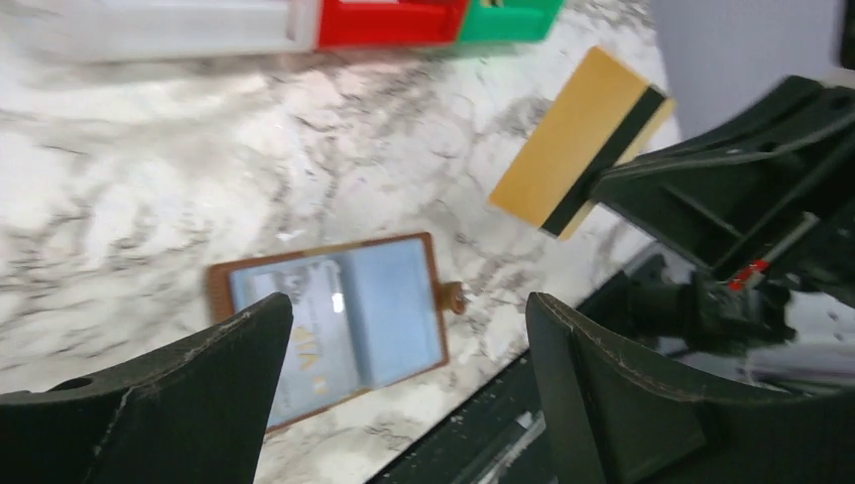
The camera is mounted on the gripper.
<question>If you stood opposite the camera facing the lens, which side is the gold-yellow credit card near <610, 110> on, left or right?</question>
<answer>Left</answer>
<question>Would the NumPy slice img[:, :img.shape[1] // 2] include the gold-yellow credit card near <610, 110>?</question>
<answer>No</answer>
